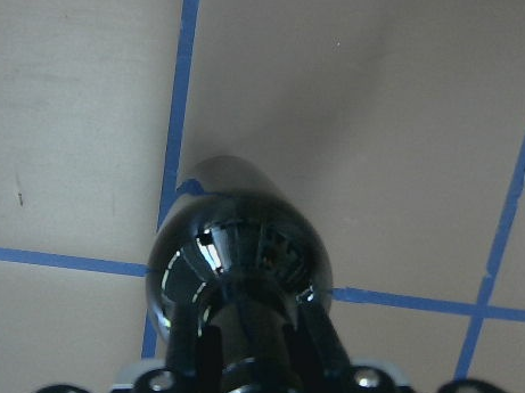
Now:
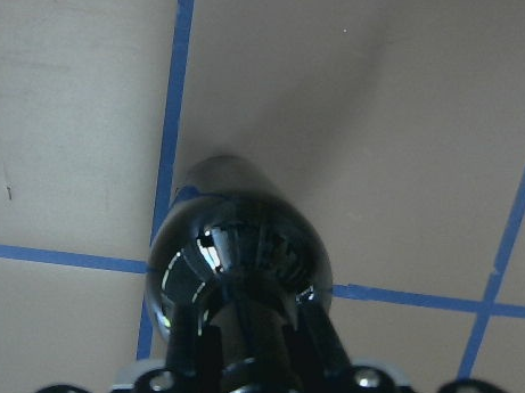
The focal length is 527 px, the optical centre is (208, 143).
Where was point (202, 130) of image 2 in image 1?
[204, 138]
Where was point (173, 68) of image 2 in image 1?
[177, 80]
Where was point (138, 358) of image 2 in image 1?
[142, 361]
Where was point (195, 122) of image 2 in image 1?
[197, 130]
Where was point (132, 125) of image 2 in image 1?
[138, 134]
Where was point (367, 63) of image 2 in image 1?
[360, 74]
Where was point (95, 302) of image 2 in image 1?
[101, 305]
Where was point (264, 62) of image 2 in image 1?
[263, 73]
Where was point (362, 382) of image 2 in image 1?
on the gripper
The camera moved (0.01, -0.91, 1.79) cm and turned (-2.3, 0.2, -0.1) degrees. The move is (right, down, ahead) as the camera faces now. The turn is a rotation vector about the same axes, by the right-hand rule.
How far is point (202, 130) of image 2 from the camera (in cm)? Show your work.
Match in image 1: (204, 138)
Lens distortion: small
Without the rotation = (204, 138) rotated by (2.3, -0.2, 0.1) degrees = (202, 117)
Parallax in y = 117 − 130 = -13 px
Pixels from centre = 117 − 143 = -26 px
Depth = (focal length × move down − pixels from centre × move ahead) / parallax = (527 × (-0.91) − (-26) × 1.79) / (-13) = (-479.57 − (-46.54)) / (-13) = -433.03 / (-13) = 33.3 cm
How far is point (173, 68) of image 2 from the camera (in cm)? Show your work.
Match in image 1: (177, 80)
Lens distortion: small
Without the rotation = (177, 80) rotated by (2.3, -0.2, 0.1) degrees = (175, 58)
Parallax in y = 58 − 68 = -10 px
Pixels from centre = 58 − 143 = -85 px
Depth = (focal length × move down − pixels from centre × move ahead) / parallax = (527 × (-0.91) − (-85) × 1.79) / (-10) = (-479.57 − (-152.15)) / (-10) = -327.42 / (-10) = 32.7 cm
